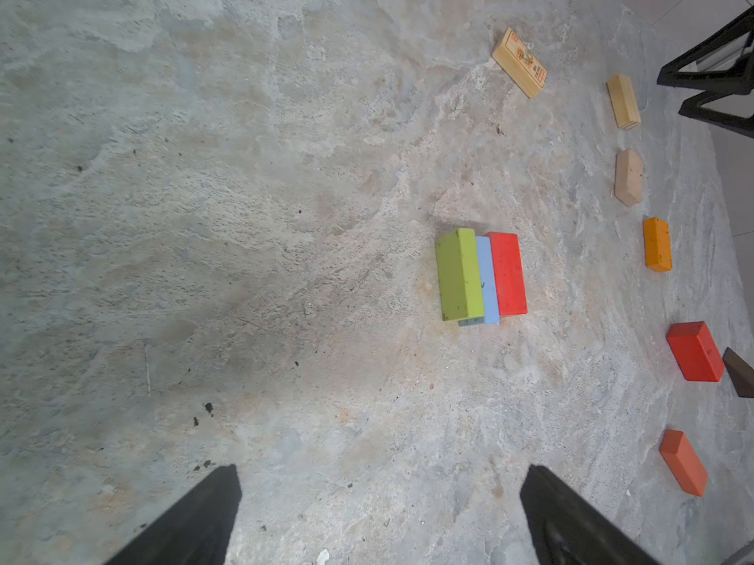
**Question:** To point the jaws dead-on at the lime green block at 455,248, how much should they move horizontally and vertically in the gripper's own frame? In centimeters, please. Leave out the unit. Positive means left and down.
**Answer:** [-5.6, -1.6]

**Question:** Is the light blue block at 483,244 on the gripper's line, within 3 cm?
**Answer:** No.

**Question:** Robot self-check: advance 21 cm in gripper direction; still short of the light blue block at 483,244?
**Answer:** No.

**Question:** I'm aiming for the red block at 691,342: left or right from here?
**Answer:** right

**Question:** Fingertips: closer than 100 cm to the plain tan block at 628,177?
**Answer:** Yes.

**Question:** How far back from the lens is the lime green block at 455,248? In centimeters, please. Leave out the unit.
**Answer:** 23.0

**Question:** How much more must the gripper move forward for its fingers to be level with the red block at 691,342? In centimeters, please. Leave out the unit.
**Answer:** 24.0

